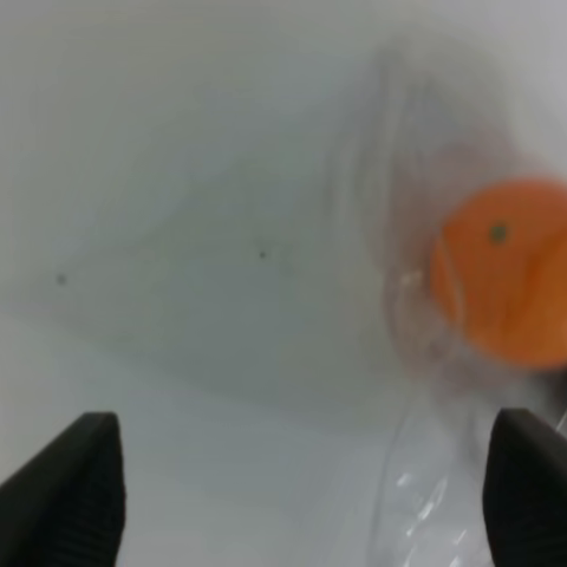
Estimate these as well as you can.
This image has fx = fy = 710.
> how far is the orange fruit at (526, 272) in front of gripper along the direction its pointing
The fingertips would come level with the orange fruit at (526, 272) after a forward move of 105 mm.
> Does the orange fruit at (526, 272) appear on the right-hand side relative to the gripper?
yes
